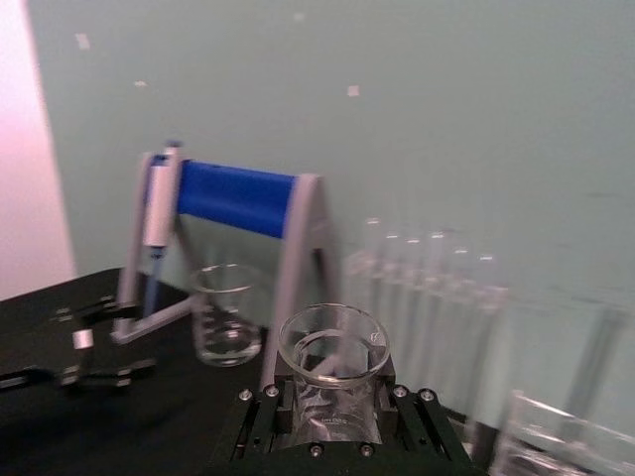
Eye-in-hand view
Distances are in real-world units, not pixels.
how far is it pixel (388, 424) to pixel (573, 128) About 315 mm.
How much larger is the depth of pixel (37, 97) than that of pixel (112, 433)? About 464 mm further away.
If I drew a straight line from pixel (228, 137) to pixel (37, 97), how long would it be? Straight line: 609 mm.
